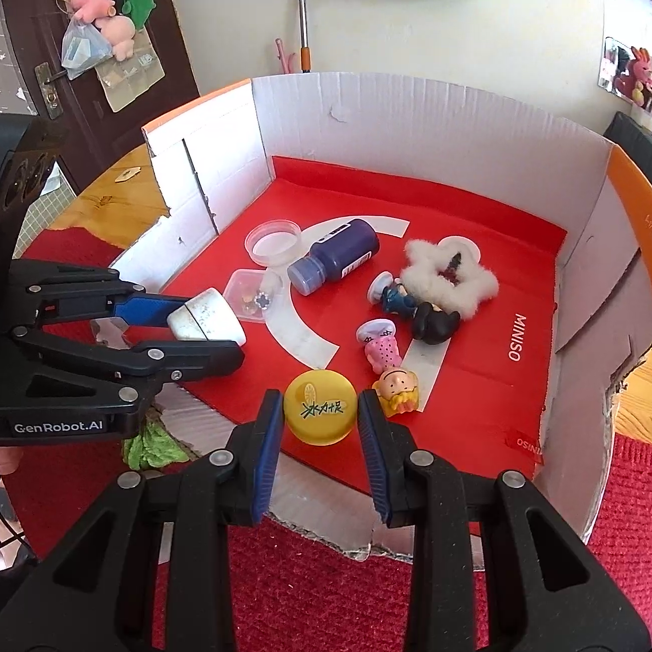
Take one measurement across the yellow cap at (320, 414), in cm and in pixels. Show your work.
Physical size ≈ 3.0 cm
Opposite edges: (320, 369), (320, 446)
Apparent size = 446 − 369 = 77 px
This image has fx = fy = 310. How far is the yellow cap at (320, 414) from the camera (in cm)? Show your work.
Distance from the camera = focal length × physical size / apparent size = 310 × 3.0 / 77 = 12.1 cm
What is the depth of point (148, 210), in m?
0.30
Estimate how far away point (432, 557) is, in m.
0.04
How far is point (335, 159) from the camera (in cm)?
23.0
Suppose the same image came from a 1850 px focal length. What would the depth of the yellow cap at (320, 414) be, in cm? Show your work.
Distance from the camera = focal length × physical size / apparent size = 1850 × 3.0 / 77 = 72.1 cm
